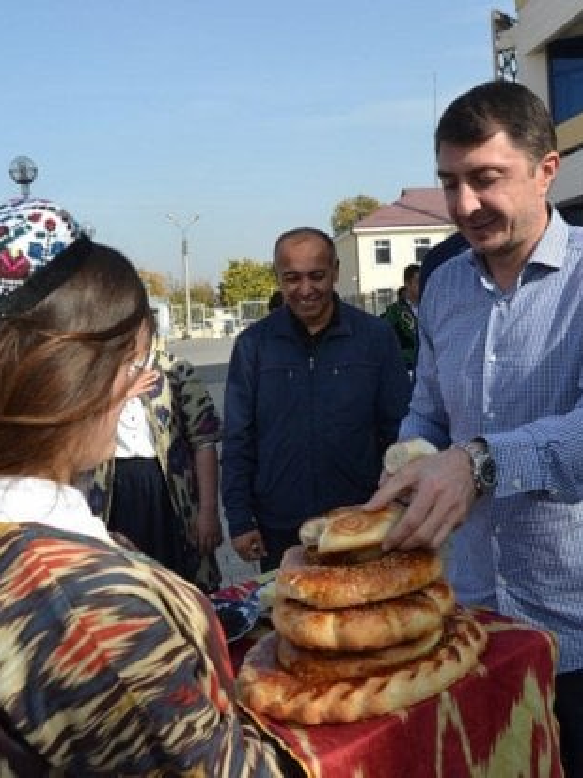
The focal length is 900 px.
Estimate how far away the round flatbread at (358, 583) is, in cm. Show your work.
Edges: (274, 588), (443, 569)
Actual size ≈ 28.7 cm
Size in pixels = √((443 − 274)² + (588 − 569)²) = 170 px
Distance from the camera = focal length × actual size ÷ size in pixels = 900 × 28.7 ÷ 170 = 151.9 cm
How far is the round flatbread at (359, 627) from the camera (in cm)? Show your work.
Edges: (271, 622), (449, 614)
Actual size ≈ 29.6 cm
Size in pixels = √((449 − 271)² + (622 − 614)²) = 178 px
Distance from the camera = focal length × actual size ÷ size in pixels = 900 × 29.6 ÷ 178 = 149.7 cm
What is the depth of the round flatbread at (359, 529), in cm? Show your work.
Edges: (319, 533), (397, 521)
Actual size ≈ 13.5 cm
Size in pixels = √((397 − 319)² + (533 − 521)²) = 79 px
Distance from the camera = focal length × actual size ÷ size in pixels = 900 × 13.5 ÷ 79 = 153.8 cm
